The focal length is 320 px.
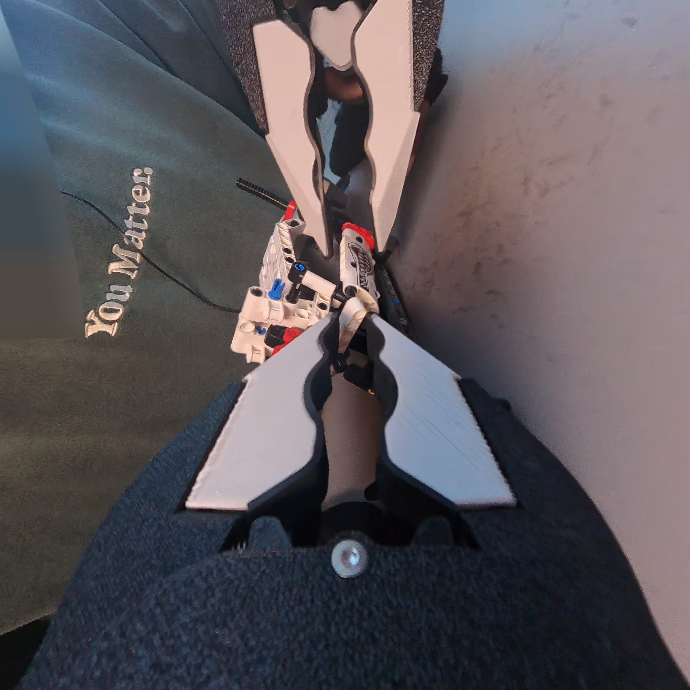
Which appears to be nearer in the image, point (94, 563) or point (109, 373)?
point (94, 563)

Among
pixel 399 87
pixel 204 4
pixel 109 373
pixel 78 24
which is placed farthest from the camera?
pixel 204 4

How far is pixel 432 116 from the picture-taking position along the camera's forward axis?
0.232 metres

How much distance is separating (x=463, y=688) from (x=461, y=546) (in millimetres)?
24

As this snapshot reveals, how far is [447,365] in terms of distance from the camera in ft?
0.536

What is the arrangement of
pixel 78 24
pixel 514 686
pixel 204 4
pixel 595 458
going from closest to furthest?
pixel 514 686 → pixel 595 458 → pixel 78 24 → pixel 204 4

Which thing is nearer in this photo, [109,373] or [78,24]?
[109,373]

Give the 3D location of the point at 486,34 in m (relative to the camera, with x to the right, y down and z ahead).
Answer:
(0.085, -0.185, 0.193)

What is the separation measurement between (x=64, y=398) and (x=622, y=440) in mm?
255

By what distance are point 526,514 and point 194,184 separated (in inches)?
11.12

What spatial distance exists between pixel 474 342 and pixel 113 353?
0.206 metres

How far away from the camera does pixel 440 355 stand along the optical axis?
0.170 metres

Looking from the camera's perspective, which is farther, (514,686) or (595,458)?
(595,458)

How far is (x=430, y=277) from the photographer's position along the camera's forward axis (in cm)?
19.4

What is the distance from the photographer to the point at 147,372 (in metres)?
0.207

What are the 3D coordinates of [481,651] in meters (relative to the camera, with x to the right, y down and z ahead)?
(0.018, 0.040, 0.041)

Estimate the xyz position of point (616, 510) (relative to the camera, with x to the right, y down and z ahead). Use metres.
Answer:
(0.076, 0.046, 0.088)

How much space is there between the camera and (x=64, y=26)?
0.238 metres

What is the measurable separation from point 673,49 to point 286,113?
0.469ft

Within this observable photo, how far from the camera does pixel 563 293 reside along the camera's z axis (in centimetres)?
11.6

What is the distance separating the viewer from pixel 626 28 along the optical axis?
0.380 feet

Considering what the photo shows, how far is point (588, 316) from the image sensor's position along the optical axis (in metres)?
0.107

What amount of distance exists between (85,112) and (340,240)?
0.674 feet
